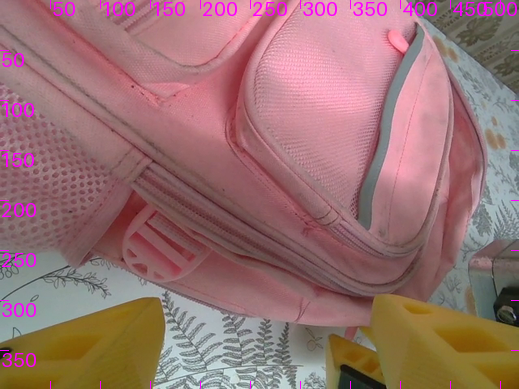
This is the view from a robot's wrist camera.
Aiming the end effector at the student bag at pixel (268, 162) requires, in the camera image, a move up.
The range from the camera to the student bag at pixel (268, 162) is 138 millimetres.
